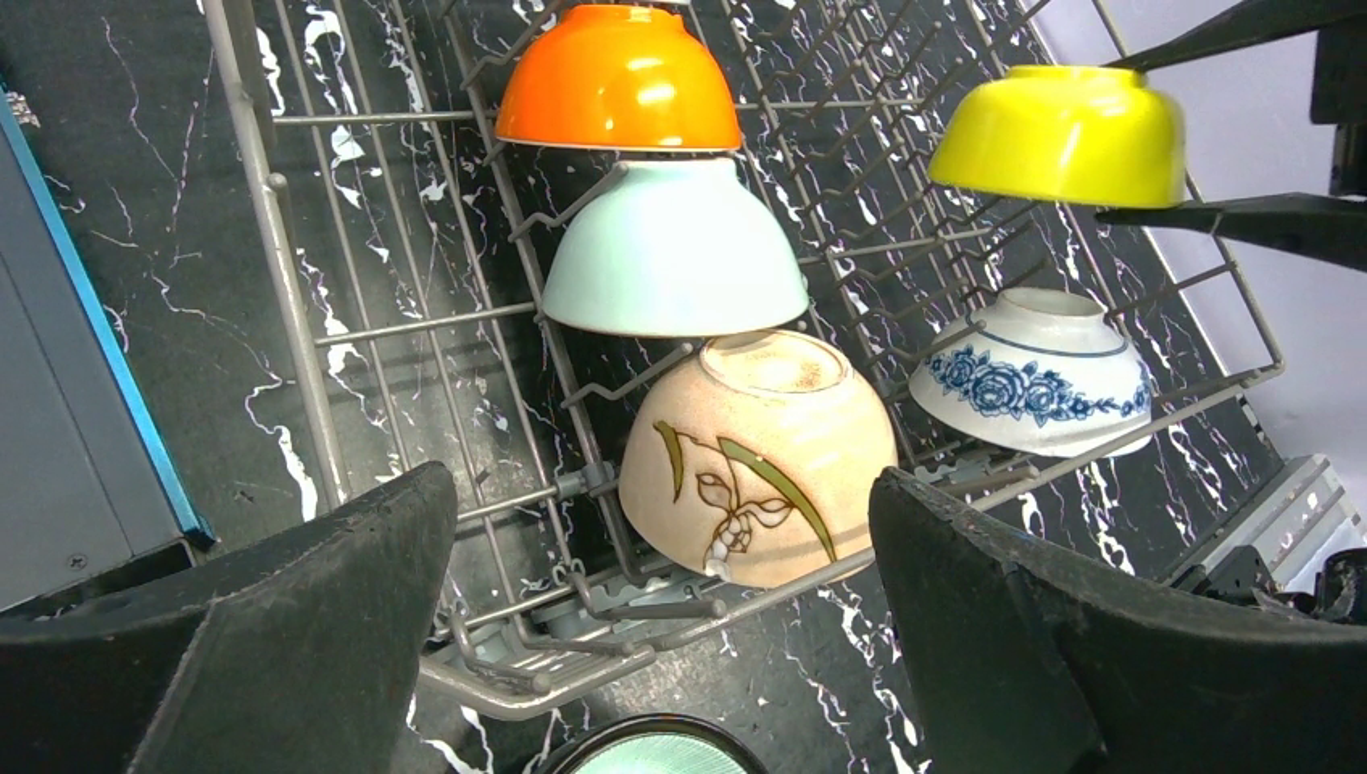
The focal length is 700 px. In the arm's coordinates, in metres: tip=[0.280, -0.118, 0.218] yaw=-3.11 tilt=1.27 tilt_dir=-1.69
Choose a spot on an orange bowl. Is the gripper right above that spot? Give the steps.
Orange bowl: at (619, 87)
Going straight down, the gripper lands at: (474, 571)
Gap right in the image ~ 0.017 m
Gap up in the image ~ 0.184 m
Image right, in the arm's axes = (cos(yaw), sin(yaw)) = (cos(-3.11), sin(-3.11)) = (-1.000, -0.032)
Image up, in the arm's axes = (-sin(yaw), cos(yaw)) = (0.032, -1.000)
Move = gap right * image right + gap up * image up = 0.017 * (-1.000, -0.032) + 0.184 * (0.032, -1.000) = (-0.011, -0.185) m
Goal = tip + move = (0.280, -0.118) + (-0.011, -0.185) = (0.269, -0.303) m
Length of the move = sqrt((-0.011)**2 + (-0.185)**2) = 0.185 m
Lined up (within 0.02 m)? 0.185 >= 0.02, so no
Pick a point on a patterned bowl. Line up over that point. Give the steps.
Patterned bowl: at (1037, 382)
Going straight down, the gripper lands at: (474, 571)
Gap right in the image ~ 0.220 m
Gap up in the image ~ 0.082 m
Image right, in the arm's axes = (cos(yaw), sin(yaw)) = (cos(-3.11), sin(-3.11)) = (-1.000, -0.032)
Image up, in the arm's axes = (-sin(yaw), cos(yaw)) = (0.032, -1.000)
Move = gap right * image right + gap up * image up = 0.220 * (-1.000, -0.032) + 0.082 * (0.032, -1.000) = (-0.217, -0.089) m
Goal = tip + move = (0.280, -0.118) + (-0.217, -0.089) = (0.063, -0.207) m
Length of the move = sqrt((-0.217)**2 + (-0.089)**2) = 0.235 m
Already lined up (within 0.02 m)? 0.235 >= 0.02, so no
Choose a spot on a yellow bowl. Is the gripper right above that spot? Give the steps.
Yellow bowl: at (1061, 133)
Going straight down, the gripper lands at: (474, 571)
Gap right in the image ~ 0.183 m
Gap up in the image ~ 0.166 m
Image right, in the arm's axes = (cos(yaw), sin(yaw)) = (cos(-3.11), sin(-3.11)) = (-1.000, -0.032)
Image up, in the arm's axes = (-sin(yaw), cos(yaw)) = (0.032, -1.000)
Move = gap right * image right + gap up * image up = 0.183 * (-1.000, -0.032) + 0.166 * (0.032, -1.000) = (-0.178, -0.172) m
Goal = tip + move = (0.280, -0.118) + (-0.178, -0.172) = (0.102, -0.290) m
Length of the move = sqrt((-0.178)**2 + (-0.172)**2) = 0.248 m
Lined up (within 0.02 m)? 0.248 >= 0.02, so no
